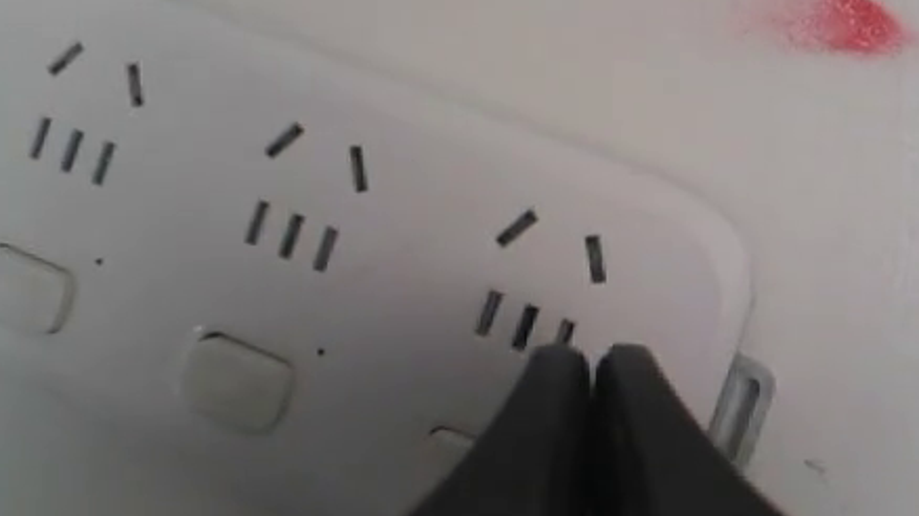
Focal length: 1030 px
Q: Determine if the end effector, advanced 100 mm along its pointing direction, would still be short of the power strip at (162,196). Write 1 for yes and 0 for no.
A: 0
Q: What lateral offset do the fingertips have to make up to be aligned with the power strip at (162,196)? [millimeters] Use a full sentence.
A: The side-to-side move that centers the gripper on the power strip at (162,196) is 71 mm to the left.
